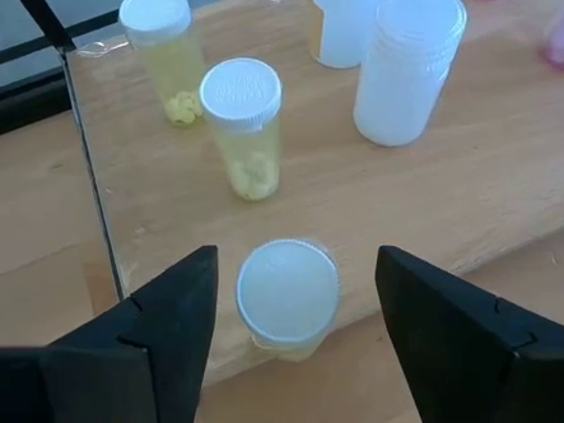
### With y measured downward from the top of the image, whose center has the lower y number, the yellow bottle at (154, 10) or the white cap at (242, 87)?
the yellow bottle

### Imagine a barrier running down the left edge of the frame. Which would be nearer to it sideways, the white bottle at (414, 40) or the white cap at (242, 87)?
the white cap

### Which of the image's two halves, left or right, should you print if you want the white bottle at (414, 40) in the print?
right

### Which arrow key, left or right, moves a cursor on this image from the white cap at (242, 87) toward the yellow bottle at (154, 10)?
left

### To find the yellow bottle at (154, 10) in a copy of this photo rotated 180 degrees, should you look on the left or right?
right

